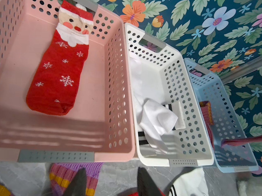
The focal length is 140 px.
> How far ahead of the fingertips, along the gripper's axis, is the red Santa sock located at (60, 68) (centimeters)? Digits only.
20.3
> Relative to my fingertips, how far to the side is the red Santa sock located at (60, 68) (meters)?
left 0.106
